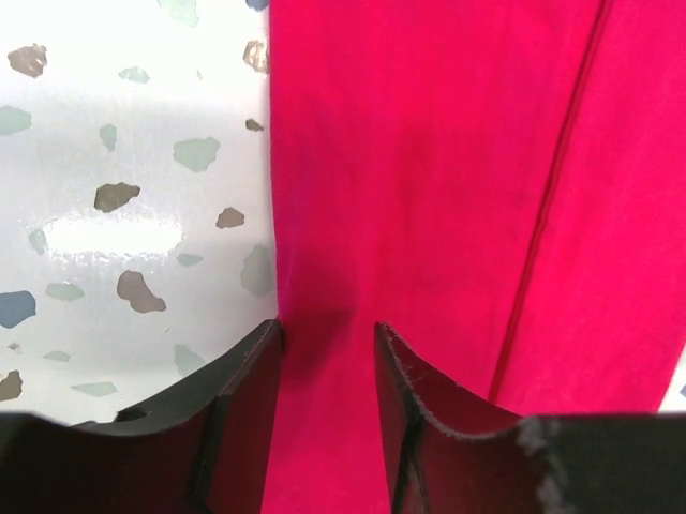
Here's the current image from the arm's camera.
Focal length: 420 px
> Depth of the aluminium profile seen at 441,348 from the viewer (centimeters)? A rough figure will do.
aluminium profile not found
